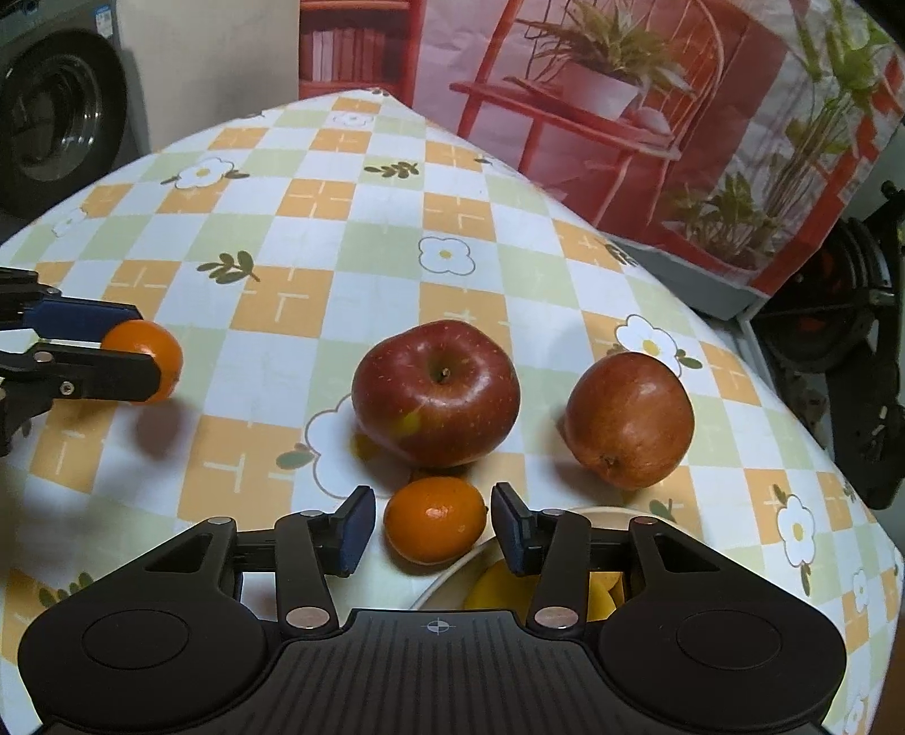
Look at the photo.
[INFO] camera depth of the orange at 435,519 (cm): 15
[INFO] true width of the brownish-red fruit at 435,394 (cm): 6
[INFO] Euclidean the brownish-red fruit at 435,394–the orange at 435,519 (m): 0.05
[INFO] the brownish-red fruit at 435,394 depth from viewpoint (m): 0.15
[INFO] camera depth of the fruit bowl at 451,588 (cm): 15
